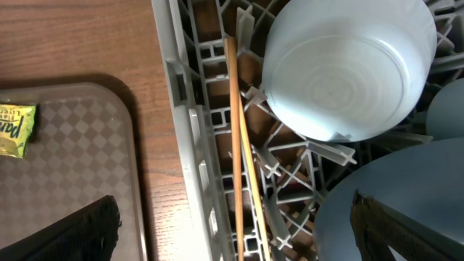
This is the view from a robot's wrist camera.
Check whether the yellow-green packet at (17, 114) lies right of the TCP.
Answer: nope
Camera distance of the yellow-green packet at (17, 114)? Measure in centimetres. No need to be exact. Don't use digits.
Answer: twenty-five centimetres
